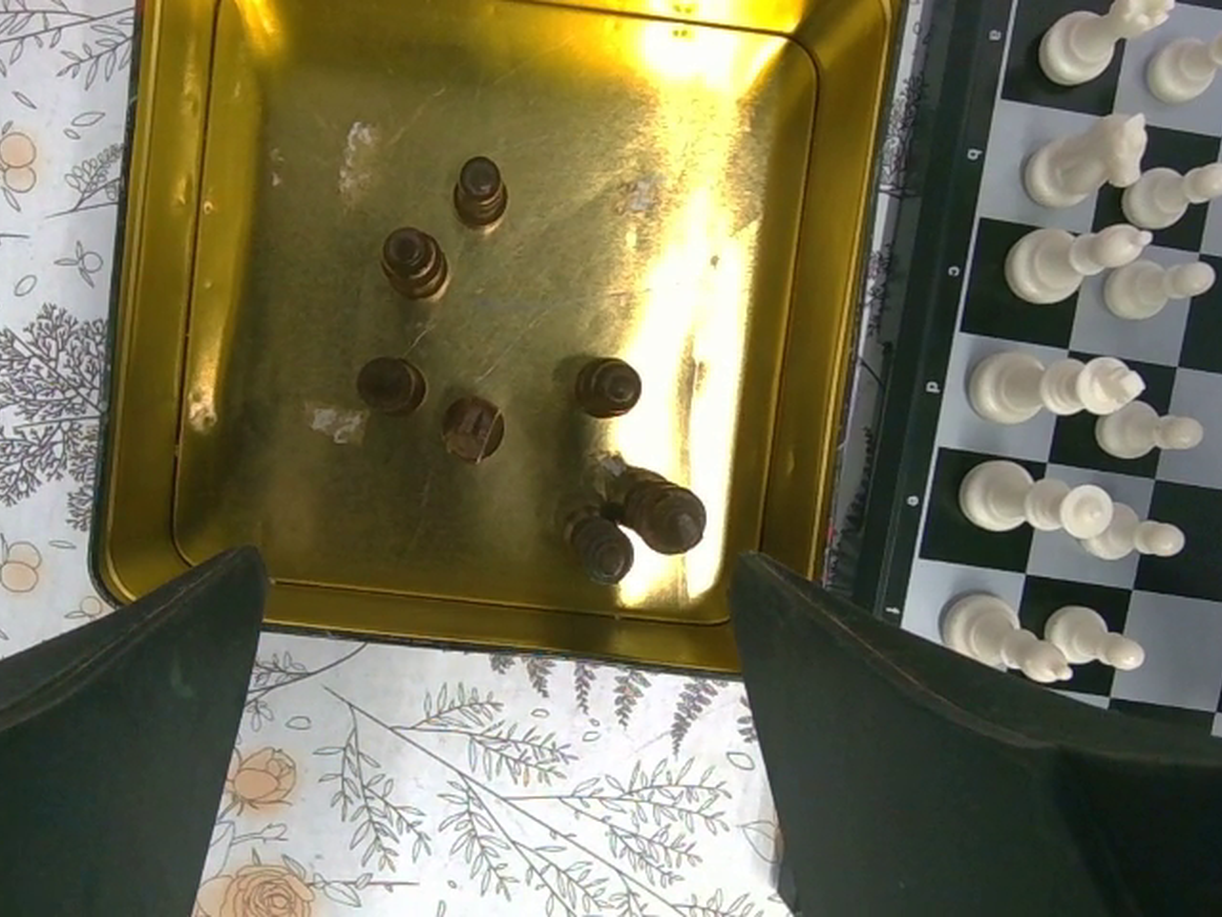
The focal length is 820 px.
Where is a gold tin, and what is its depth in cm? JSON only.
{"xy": [667, 115], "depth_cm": 22.7}
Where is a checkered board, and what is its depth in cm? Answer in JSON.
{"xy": [1213, 606], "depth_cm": 22.9}
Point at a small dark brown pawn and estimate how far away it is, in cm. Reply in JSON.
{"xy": [415, 258], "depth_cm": 19.4}
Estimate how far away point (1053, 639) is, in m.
0.225
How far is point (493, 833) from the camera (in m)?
0.245
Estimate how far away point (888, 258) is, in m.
0.233
